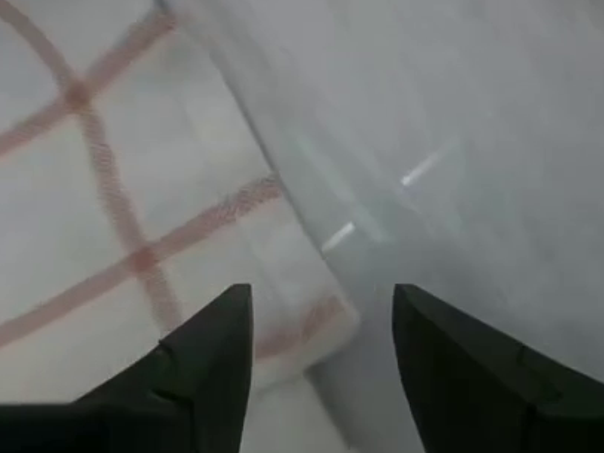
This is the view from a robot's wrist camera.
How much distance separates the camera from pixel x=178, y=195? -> Depth: 0.136 m.
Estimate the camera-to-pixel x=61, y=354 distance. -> Looks like 0.138 m.
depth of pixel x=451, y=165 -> That's 0.124 m.
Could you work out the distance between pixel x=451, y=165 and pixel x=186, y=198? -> About 0.072 m.
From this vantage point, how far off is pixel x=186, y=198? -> Pixel x=186, y=198 sits about 0.135 m away.
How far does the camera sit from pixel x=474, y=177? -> Roughly 0.123 m from the viewpoint.
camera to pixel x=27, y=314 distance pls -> Somewhere near 0.141 m.
